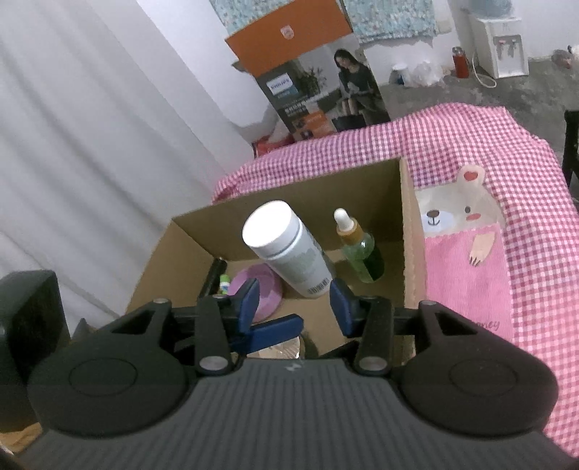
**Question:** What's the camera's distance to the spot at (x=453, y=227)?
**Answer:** About 26.4 centimetres.

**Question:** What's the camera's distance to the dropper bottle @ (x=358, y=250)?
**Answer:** About 24.6 centimetres.

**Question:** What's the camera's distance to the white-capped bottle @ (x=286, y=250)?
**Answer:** About 24.9 centimetres.

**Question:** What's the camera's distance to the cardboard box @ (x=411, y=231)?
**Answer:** About 16.7 centimetres.

